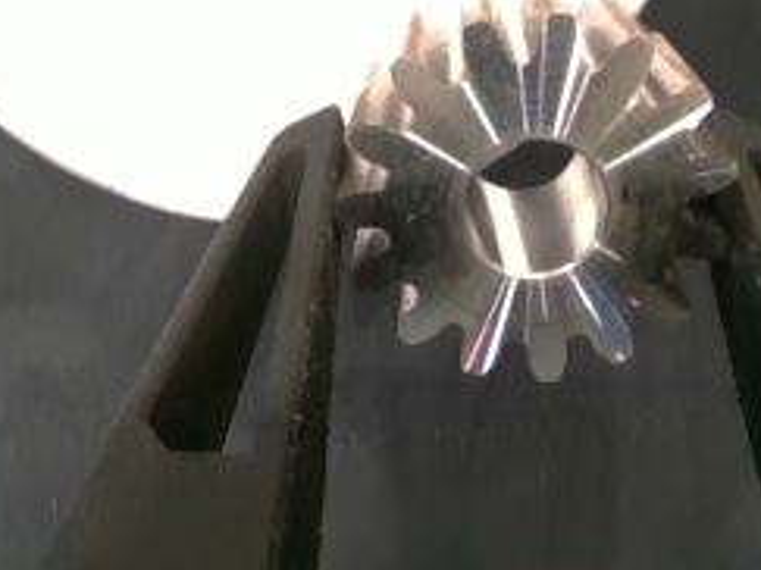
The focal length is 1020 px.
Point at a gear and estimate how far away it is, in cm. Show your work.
Position in the image: (483, 205)
Edges: (465, 366), (595, 1)
Size in pixels = sqrt((595 - 465)^2 + (366 - 1)^2) = 387 px
Actual size ≈ 4.3 cm
Depth = focal length * actual size / size in pixels = 1020 * 4.3 / 387 = 11.3 cm
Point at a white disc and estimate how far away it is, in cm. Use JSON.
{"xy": [142, 45], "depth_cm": 16.8}
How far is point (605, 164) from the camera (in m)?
0.106
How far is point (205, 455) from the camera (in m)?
0.075
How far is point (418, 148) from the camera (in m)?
0.107
